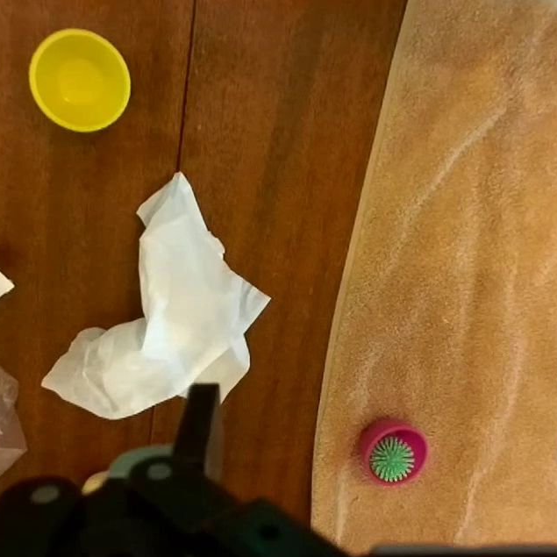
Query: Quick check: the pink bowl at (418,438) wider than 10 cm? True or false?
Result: false
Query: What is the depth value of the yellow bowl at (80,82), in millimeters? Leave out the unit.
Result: 424
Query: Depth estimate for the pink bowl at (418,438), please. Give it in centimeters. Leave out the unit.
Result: 55.6
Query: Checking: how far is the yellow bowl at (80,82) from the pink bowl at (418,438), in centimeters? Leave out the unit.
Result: 38.5
